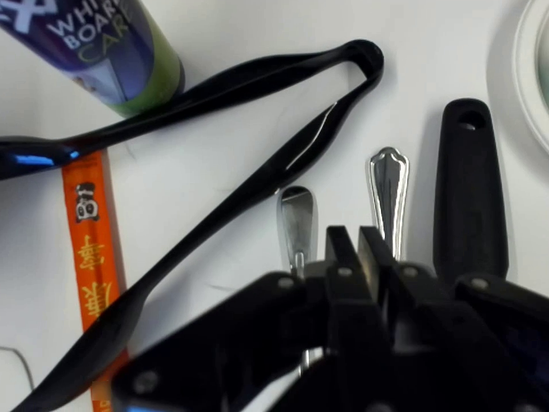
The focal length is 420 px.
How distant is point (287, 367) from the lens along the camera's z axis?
122mm

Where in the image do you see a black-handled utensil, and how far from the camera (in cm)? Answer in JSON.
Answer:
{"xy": [472, 194], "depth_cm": 21.8}

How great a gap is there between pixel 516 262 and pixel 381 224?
3.06 inches

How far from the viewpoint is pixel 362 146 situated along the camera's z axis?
24.7cm

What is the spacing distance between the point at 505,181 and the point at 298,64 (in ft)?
0.44

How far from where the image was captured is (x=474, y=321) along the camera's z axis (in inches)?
3.82

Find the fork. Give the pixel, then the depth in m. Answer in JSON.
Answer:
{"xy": [389, 183], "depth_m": 0.243}

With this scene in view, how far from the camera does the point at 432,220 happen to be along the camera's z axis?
0.24 metres

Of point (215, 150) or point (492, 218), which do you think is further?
point (215, 150)

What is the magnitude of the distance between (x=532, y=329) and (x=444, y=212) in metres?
0.12

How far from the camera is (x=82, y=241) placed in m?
0.24

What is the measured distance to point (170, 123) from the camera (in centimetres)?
24.3

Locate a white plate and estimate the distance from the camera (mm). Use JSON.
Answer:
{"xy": [527, 86], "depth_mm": 233}

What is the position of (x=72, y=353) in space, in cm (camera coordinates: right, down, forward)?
(-9.5, 7.0, 19.8)

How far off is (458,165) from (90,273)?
214 mm

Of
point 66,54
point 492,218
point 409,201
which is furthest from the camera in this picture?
point 409,201

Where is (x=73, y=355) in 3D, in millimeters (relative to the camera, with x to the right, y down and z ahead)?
(-95, 70, 197)

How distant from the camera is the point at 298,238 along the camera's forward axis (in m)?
0.24

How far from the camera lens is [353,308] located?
0.10 m

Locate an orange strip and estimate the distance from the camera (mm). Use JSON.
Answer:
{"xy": [93, 234], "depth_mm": 245}

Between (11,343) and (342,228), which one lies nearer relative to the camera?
(342,228)

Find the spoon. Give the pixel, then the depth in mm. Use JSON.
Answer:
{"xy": [298, 222], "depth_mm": 244}
